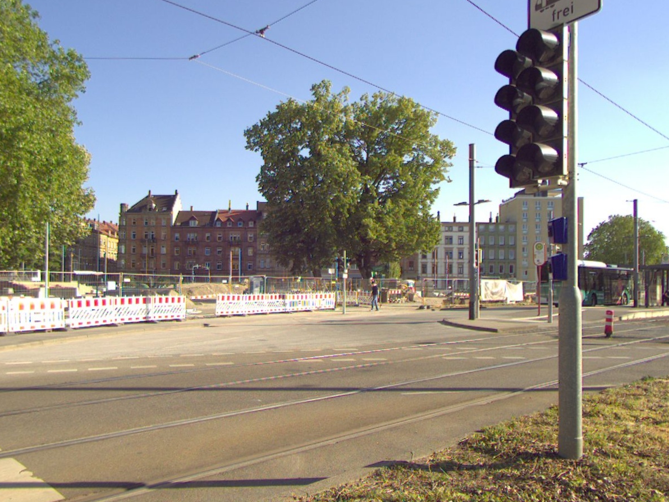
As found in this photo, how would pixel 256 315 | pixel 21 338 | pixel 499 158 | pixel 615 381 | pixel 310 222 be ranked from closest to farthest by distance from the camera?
pixel 499 158 < pixel 615 381 < pixel 21 338 < pixel 256 315 < pixel 310 222

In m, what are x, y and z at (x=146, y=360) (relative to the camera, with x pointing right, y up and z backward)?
(-3.55, -1.98, -10.06)

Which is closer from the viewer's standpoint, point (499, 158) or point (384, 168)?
point (499, 158)

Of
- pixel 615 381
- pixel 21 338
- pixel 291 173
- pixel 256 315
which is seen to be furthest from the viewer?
pixel 291 173

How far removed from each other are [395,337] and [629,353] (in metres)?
5.26

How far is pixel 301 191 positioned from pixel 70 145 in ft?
68.0

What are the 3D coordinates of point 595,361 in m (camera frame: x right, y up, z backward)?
(4.97, -2.06, -11.16)

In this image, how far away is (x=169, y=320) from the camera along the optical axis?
2075 cm

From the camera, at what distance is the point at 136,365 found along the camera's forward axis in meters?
9.36

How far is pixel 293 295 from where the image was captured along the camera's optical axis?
3261 cm

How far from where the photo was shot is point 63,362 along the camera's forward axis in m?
9.71

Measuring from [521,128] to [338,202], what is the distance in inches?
1838

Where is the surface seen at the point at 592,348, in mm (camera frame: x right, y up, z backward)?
(5901, -2174, -13409)

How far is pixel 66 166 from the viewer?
108ft

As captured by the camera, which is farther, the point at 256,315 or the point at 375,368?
the point at 256,315

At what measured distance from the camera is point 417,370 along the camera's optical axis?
9.47 metres

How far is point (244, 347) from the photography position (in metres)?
12.2

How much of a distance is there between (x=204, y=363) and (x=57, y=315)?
15426 millimetres

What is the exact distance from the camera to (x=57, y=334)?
14725mm

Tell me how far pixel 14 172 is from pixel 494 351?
83.6ft

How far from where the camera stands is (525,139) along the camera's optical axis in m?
4.42

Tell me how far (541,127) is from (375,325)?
15.8m

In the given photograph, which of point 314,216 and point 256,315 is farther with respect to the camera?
point 314,216
